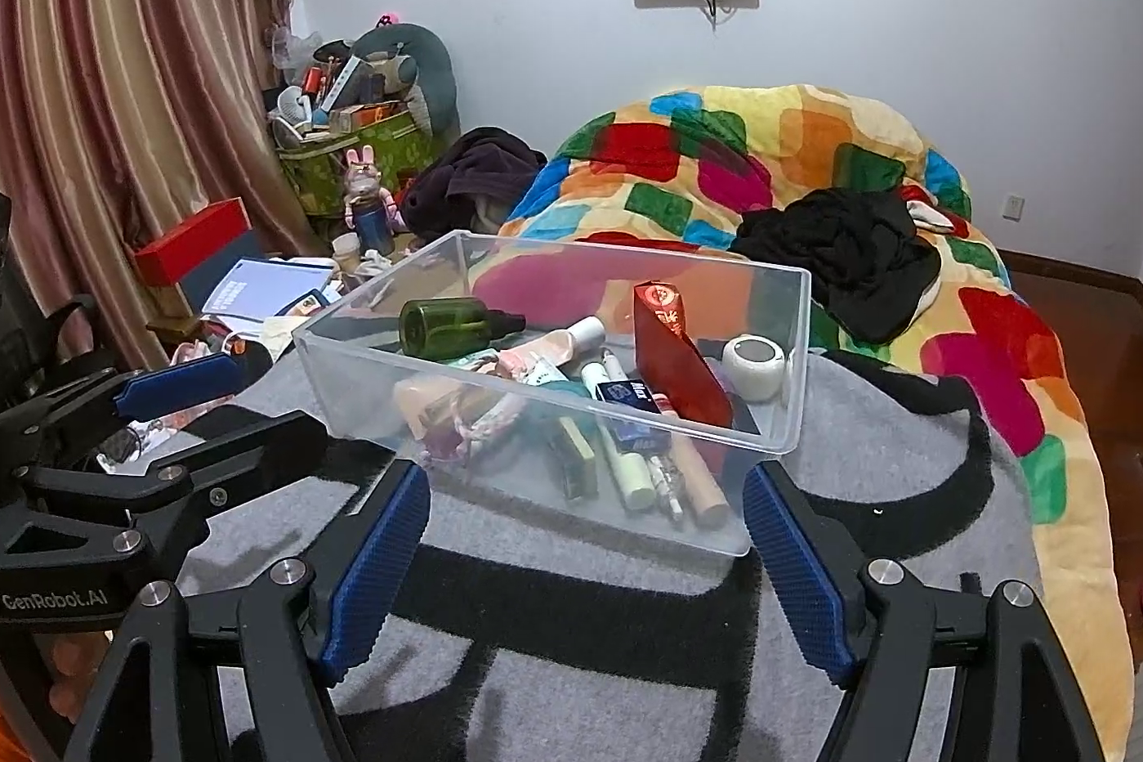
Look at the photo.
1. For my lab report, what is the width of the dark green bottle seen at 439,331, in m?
Maybe 0.038 meters.
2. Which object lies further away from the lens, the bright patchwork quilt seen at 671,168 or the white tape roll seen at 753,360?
The bright patchwork quilt, I'd say.
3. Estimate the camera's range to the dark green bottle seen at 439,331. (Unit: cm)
30.9 centimeters, roughly.
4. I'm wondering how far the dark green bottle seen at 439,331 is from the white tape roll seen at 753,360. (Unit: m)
That's roughly 0.197 meters.
